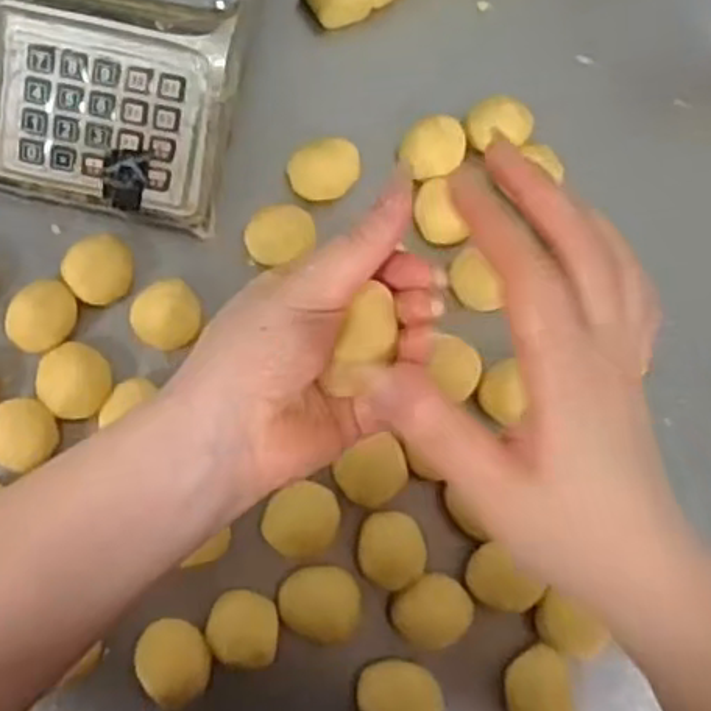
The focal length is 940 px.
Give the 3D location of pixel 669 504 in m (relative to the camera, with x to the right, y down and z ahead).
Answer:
(0.107, 0.050, 0.352)

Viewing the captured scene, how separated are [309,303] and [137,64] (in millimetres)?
253

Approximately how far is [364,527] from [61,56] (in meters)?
0.332

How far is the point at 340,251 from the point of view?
365 millimetres

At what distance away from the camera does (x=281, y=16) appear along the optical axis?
65.3 centimetres

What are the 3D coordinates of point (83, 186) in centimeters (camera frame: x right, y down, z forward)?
(-17.2, -10.7, 57.3)

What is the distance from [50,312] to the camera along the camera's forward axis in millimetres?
554

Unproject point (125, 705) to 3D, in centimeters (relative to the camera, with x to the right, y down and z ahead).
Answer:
(-13.3, 19.6, 55.3)

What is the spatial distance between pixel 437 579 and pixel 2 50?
0.401 metres

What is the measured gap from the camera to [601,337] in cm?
34.8

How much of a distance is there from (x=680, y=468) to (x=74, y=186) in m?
0.424

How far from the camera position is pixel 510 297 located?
343mm

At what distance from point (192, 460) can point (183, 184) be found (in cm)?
27.2

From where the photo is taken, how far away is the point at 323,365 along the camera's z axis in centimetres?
36.3

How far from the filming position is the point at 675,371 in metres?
0.637

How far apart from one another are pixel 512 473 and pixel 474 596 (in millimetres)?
272

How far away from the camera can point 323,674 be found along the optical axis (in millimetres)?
610

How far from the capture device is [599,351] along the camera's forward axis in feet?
1.135
